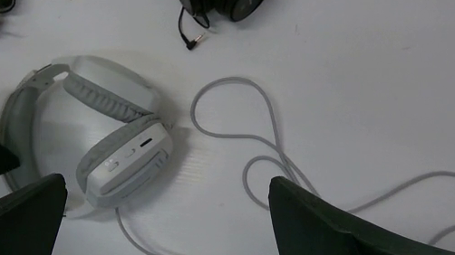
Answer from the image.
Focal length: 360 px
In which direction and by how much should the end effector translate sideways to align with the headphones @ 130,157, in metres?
left 0.044
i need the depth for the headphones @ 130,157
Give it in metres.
0.352
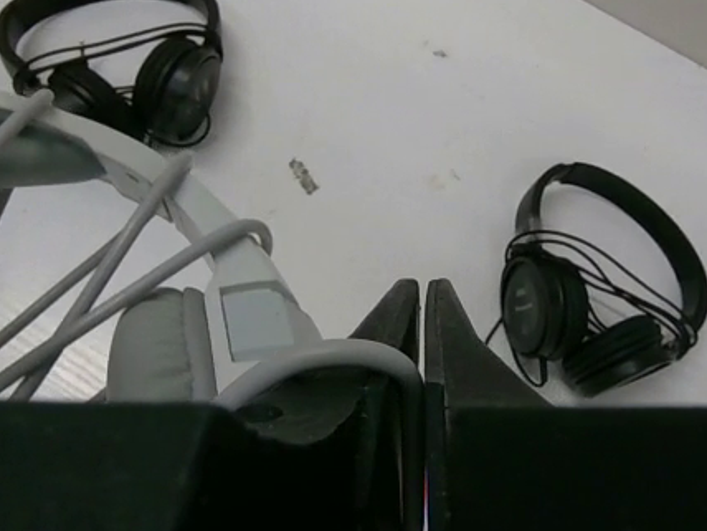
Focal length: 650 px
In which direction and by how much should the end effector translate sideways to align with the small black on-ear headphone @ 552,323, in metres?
right 0.070
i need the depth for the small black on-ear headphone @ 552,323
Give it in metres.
0.402
